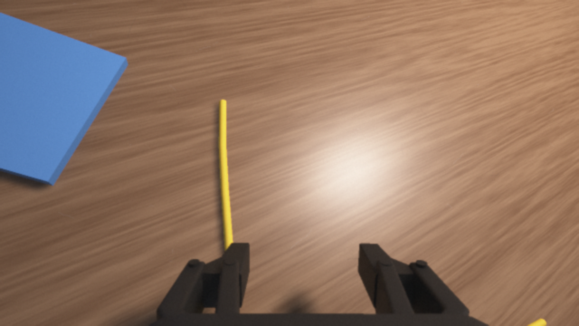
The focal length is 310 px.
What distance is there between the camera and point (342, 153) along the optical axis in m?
0.220

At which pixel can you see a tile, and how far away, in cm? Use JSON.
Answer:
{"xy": [48, 96], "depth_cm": 17.1}

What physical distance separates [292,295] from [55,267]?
4.72 inches

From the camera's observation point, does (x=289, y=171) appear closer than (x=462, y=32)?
Yes

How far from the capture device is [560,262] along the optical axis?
237mm

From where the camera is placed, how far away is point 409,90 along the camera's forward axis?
265 millimetres

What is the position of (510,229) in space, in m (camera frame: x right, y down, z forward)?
(0.171, 0.051, 0.236)

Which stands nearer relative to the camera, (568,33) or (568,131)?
(568,131)

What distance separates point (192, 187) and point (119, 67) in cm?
8.9

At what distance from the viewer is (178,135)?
0.626 ft

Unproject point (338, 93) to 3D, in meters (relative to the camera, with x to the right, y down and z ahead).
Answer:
(0.039, -0.054, 0.241)

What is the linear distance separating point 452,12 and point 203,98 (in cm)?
29.2

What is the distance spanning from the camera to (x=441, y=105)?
0.269 meters

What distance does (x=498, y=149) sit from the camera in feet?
0.875

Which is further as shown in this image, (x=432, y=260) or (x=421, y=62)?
(x=421, y=62)

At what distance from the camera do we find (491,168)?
256 mm

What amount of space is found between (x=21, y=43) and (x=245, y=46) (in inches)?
5.35

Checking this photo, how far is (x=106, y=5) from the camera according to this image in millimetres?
213
